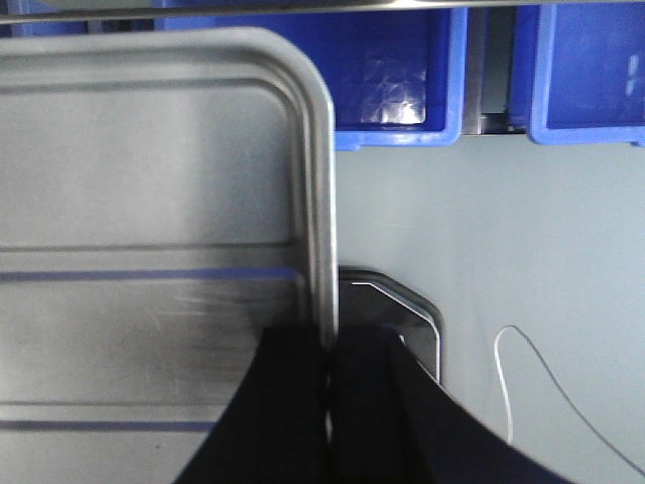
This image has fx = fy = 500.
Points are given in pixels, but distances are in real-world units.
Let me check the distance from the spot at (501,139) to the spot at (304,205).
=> 966mm.
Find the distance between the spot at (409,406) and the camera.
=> 85mm.
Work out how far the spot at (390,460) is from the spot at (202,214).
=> 72mm.
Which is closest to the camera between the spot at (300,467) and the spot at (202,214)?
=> The spot at (300,467).
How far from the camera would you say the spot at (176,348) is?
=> 133mm.
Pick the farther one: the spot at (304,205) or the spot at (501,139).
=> The spot at (501,139).
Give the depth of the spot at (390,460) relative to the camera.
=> 80mm.
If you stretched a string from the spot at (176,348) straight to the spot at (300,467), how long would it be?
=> 68mm.
